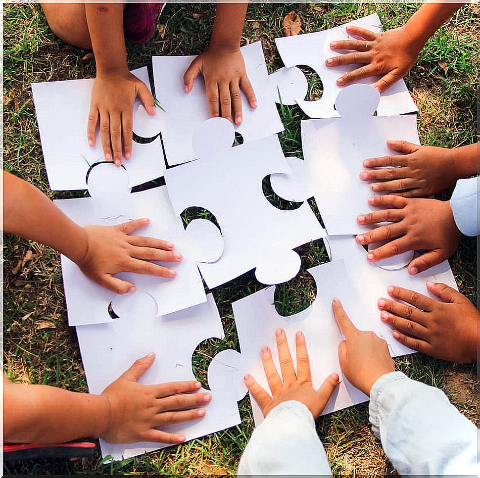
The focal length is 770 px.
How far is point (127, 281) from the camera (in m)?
1.037
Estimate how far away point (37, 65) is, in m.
1.112
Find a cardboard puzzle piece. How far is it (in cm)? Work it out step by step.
Position in the image: (242, 205)
Opposite edges: (199, 129), (284, 281)
Size in pixels = sqrt((284 - 199)**2 + (281 - 129)**2) = 174 px
Real size ~ 24.0 cm
Distance = focal length * real size / size in pixels = 770 * 24.0 / 174 = 106.2 cm
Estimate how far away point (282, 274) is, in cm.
105.4
